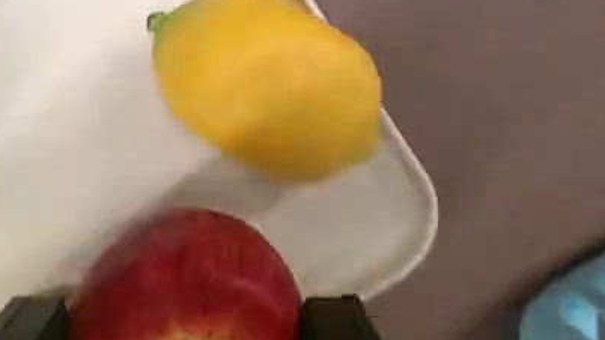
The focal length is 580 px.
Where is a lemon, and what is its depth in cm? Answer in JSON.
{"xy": [259, 75], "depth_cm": 18.4}
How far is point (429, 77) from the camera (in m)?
0.245
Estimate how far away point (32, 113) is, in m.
0.248
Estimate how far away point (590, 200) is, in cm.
25.3
